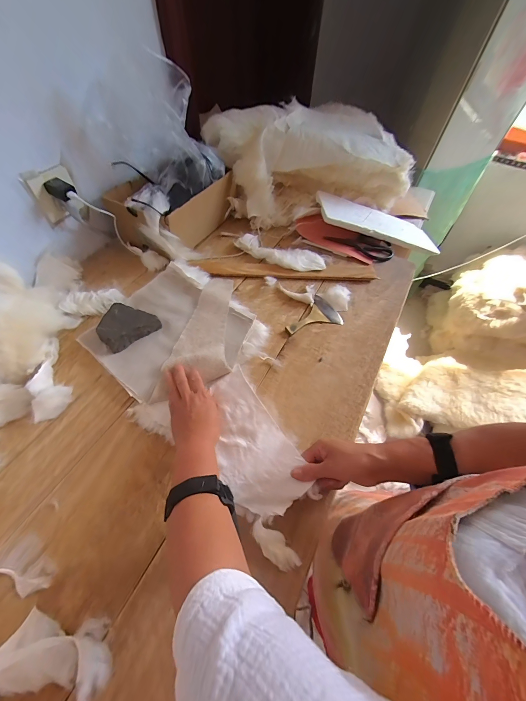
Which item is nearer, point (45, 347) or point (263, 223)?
point (45, 347)

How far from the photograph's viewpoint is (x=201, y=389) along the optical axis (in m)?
0.45

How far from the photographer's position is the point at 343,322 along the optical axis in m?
0.61

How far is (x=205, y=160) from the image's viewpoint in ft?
2.15

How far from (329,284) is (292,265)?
10.3cm

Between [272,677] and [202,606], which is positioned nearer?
[272,677]

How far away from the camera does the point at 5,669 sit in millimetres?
290

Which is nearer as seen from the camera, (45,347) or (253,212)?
(45,347)

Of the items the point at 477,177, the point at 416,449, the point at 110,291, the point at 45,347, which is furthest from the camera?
the point at 477,177

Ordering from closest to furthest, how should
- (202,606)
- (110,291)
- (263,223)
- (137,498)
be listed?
(202,606), (137,498), (110,291), (263,223)

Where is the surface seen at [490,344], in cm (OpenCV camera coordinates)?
(124.6, -3.4, 147.1)

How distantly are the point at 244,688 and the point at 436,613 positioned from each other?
0.13 meters

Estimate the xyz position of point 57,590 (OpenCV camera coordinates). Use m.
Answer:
(-0.262, 0.306, 0.343)

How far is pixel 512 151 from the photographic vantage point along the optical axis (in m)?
1.47

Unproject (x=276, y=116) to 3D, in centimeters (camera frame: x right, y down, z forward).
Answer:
(3.6, -63.7, 73.2)

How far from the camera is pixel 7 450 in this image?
0.43 metres

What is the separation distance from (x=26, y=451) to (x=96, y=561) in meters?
0.21

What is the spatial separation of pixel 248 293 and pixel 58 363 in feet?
1.38

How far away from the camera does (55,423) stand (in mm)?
461

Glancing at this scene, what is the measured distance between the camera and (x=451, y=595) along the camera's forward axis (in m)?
0.17

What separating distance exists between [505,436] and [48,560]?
1.971ft

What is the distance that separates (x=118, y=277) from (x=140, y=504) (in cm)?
54.7

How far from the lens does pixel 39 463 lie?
1.406ft
